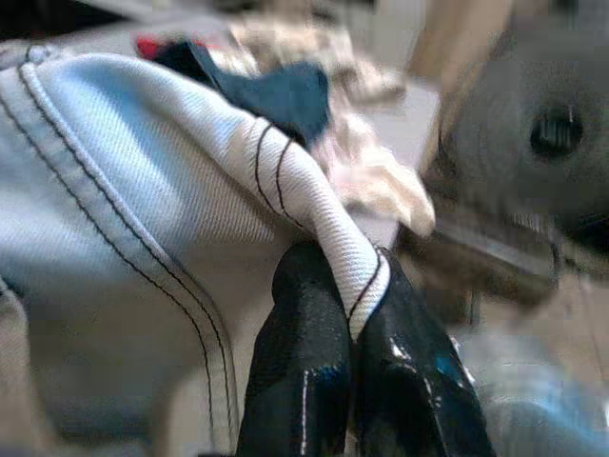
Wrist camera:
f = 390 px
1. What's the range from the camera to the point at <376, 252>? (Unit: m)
0.069 m.
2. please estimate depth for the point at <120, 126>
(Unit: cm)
8.1 cm.
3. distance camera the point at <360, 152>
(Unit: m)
0.558 m.
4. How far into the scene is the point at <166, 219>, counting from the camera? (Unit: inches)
3.4 in.
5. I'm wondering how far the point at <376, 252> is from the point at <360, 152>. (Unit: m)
0.507 m.
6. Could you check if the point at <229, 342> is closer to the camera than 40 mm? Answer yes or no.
No.
